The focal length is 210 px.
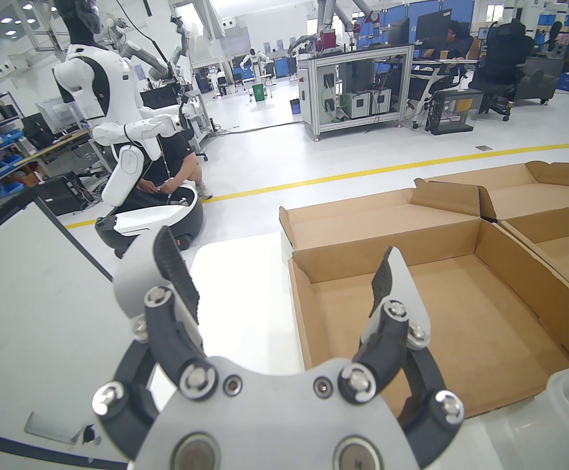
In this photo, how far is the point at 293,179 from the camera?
84.78 inches

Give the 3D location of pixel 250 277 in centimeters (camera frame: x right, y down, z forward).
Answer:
(-5.1, 7.6, 40.6)

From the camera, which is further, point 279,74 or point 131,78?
point 279,74

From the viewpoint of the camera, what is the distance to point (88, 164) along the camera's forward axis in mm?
3092

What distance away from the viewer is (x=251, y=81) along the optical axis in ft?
19.376

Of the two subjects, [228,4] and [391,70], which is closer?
[391,70]

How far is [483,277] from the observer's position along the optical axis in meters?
0.308

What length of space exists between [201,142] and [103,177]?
165.0 centimetres

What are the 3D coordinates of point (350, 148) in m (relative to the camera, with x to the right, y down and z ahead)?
(0.855, -1.044, 2.468)

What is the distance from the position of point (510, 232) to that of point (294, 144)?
282.3 centimetres

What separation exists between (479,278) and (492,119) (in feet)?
12.232

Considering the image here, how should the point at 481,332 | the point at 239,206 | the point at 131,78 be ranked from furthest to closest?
the point at 239,206 > the point at 131,78 > the point at 481,332

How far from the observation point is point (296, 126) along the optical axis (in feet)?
11.083

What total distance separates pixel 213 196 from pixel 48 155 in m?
2.364

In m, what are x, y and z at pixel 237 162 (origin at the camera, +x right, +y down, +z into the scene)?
(-0.505, -0.971, 2.730)

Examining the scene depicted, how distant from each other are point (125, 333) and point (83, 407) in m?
0.176

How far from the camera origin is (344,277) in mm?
357

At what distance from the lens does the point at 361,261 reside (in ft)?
1.135

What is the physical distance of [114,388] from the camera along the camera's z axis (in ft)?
0.206

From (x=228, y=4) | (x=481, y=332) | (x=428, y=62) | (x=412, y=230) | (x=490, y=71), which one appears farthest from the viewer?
(x=228, y=4)

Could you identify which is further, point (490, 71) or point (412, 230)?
point (490, 71)

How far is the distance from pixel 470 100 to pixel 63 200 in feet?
16.613

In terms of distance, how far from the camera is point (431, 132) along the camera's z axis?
8.149ft
